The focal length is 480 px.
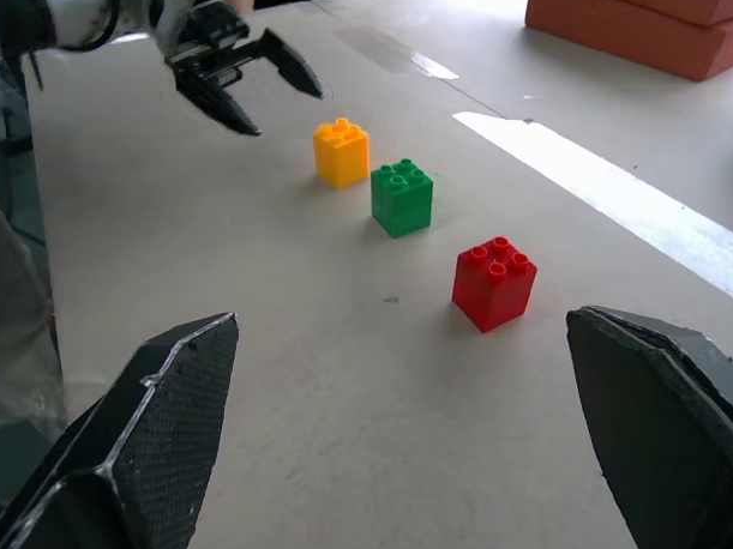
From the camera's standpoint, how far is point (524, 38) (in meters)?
0.57

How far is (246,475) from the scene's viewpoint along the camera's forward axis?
7.90 inches

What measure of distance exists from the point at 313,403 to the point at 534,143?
299 millimetres

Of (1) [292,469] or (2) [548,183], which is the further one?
(2) [548,183]

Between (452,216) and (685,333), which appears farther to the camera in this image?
(452,216)

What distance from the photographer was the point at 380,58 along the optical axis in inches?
21.27

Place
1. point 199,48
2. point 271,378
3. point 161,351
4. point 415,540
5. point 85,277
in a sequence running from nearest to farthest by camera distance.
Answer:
point 161,351, point 415,540, point 271,378, point 85,277, point 199,48

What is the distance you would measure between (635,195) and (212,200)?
309 millimetres

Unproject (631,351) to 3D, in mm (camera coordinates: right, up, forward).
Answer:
(42, -12, 75)

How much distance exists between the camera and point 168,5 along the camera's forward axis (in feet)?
1.10

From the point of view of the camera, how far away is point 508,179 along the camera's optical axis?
1.192ft

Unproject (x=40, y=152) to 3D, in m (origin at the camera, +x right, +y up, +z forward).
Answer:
(-0.283, 0.106, 0.404)

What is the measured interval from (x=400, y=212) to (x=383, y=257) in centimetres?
3.1

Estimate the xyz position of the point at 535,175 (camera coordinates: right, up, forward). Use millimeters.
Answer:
(131, 77, 367)

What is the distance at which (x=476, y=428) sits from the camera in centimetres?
21.5

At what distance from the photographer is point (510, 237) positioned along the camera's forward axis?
0.31 metres

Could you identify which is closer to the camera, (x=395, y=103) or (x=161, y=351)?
(x=161, y=351)

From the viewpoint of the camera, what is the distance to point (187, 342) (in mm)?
78

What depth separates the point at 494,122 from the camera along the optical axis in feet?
1.41

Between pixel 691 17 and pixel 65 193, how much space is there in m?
0.57

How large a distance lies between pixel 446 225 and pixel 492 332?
0.311ft

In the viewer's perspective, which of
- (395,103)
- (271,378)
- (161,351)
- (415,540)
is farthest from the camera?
(395,103)

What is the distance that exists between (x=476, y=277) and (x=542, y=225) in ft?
0.33
